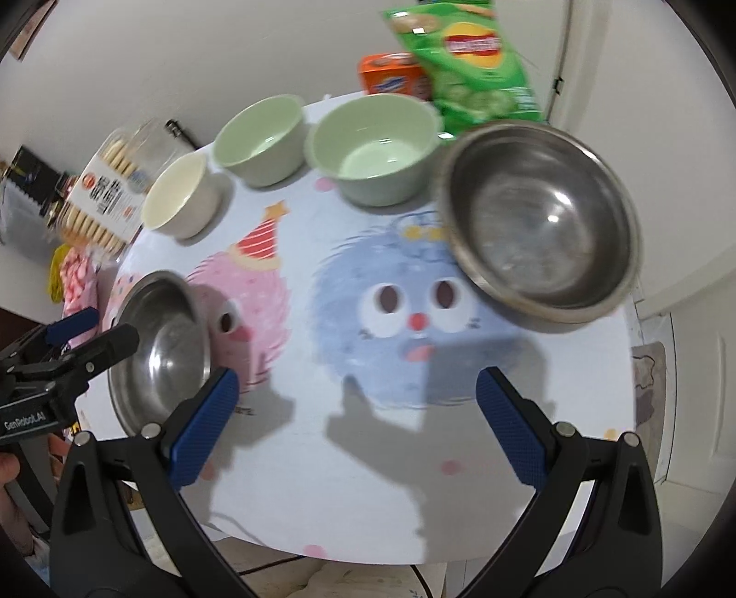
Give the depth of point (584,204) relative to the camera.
7.5 inches
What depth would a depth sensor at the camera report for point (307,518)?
7.3 inches
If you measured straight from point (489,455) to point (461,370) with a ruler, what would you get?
2.9 inches
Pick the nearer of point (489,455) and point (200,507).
point (489,455)
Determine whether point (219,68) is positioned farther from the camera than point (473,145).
yep
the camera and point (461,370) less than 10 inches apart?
yep
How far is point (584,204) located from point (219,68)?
41.2 inches
